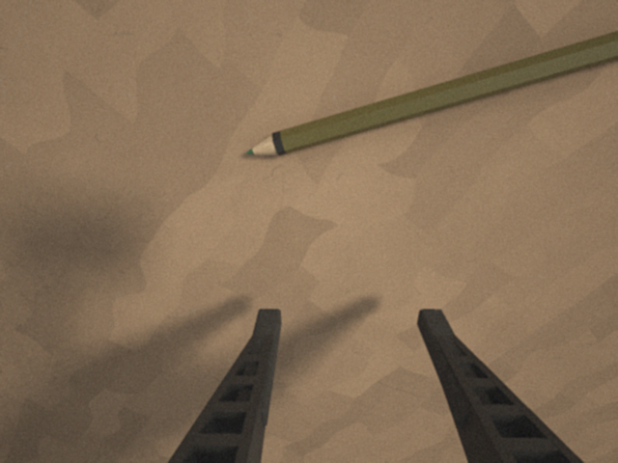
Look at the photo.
What's the distance to the point at (27, 219) from the camera position?
=> 10.7 cm.
What depth would a depth sensor at the camera report for the pencil at (444, 95)?
=> Approximately 8.1 cm.
which of the point at (266, 96) and the point at (89, 285) does the camera see from farther away
=> It would be the point at (89, 285).
